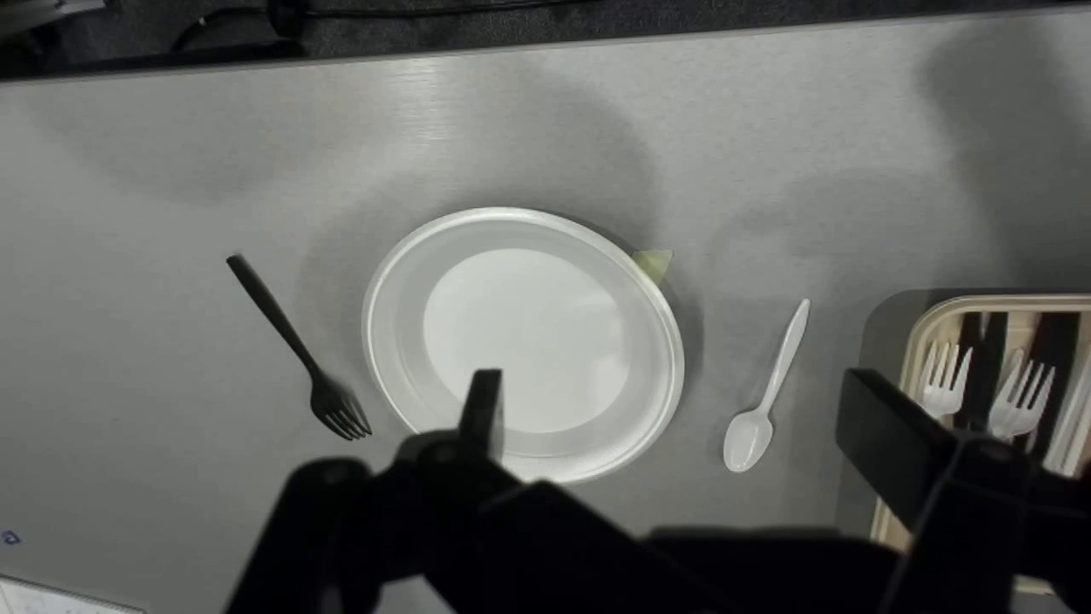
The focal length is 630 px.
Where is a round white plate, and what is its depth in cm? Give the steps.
Position in the image: (523, 332)
Edge pixels: (375, 274), (676, 405)
Span in pixels = sqrt((676 - 375)^2 + (405 - 274)^2) = 328 px
Actual span ≈ 22.8 cm
Depth = focal length * actual span / span in pixels = 630 * 22.8 / 328 = 43.8 cm
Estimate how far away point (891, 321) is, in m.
0.398
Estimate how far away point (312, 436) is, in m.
0.534
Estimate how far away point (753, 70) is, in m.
0.344
